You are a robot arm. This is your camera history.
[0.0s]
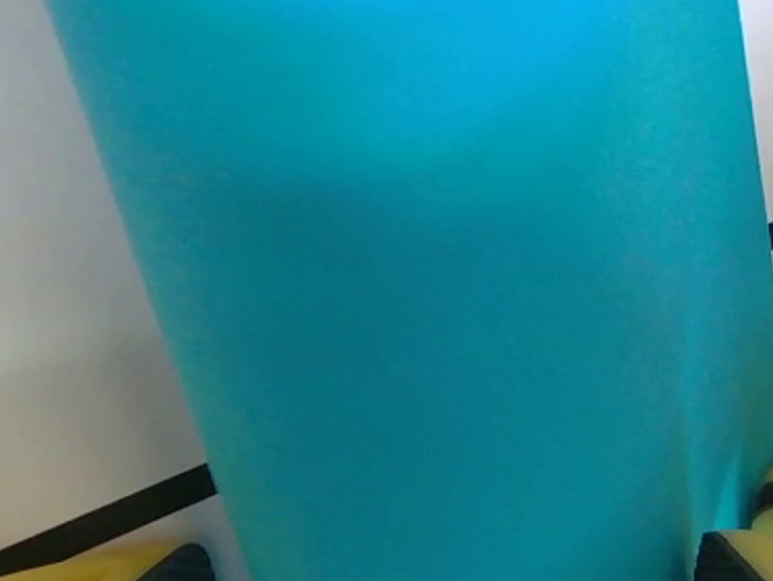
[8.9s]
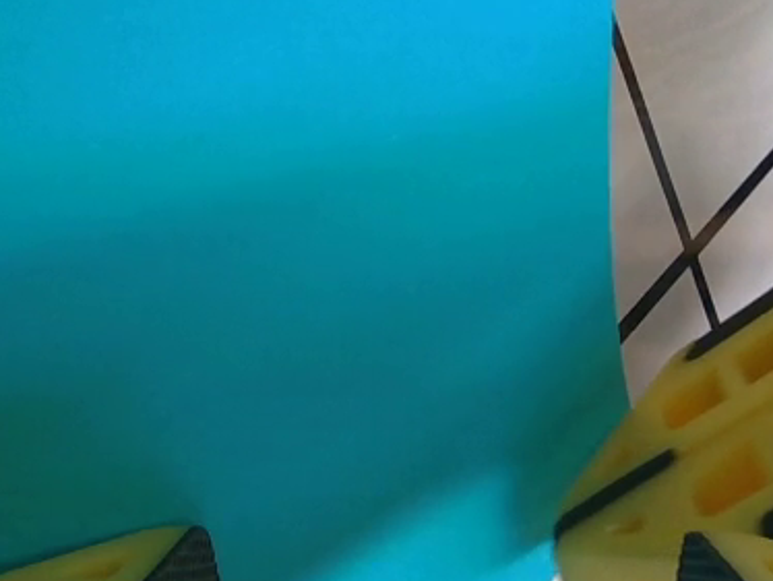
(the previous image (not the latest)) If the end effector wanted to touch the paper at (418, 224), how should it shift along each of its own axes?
Travel 0.1 in to the left, 1.6 in up and 0.2 in forward.
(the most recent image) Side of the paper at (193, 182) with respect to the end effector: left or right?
left
